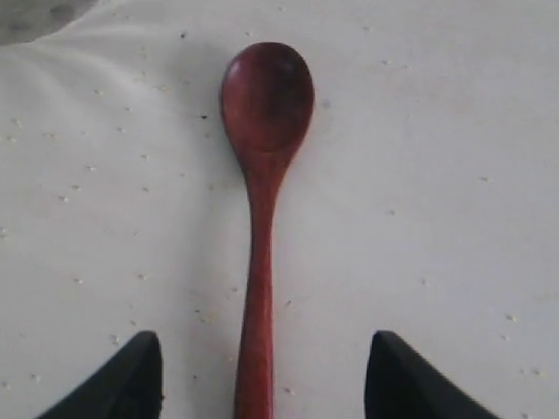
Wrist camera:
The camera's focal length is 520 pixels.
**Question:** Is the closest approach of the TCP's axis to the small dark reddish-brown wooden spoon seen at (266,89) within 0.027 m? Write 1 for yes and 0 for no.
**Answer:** 0

